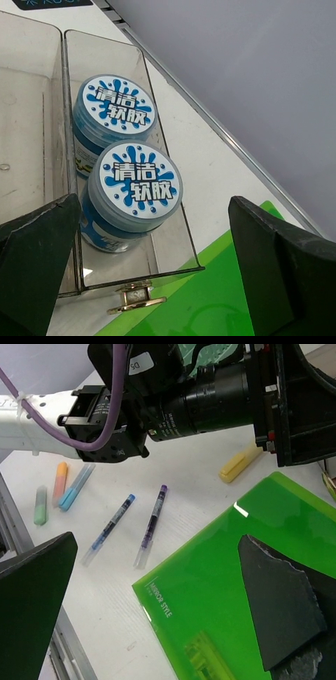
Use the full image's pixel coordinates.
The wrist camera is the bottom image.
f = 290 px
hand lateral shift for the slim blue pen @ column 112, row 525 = left by 0.089 meters
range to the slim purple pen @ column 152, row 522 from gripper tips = 0.289 meters
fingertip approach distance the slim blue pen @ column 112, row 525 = 0.202 meters
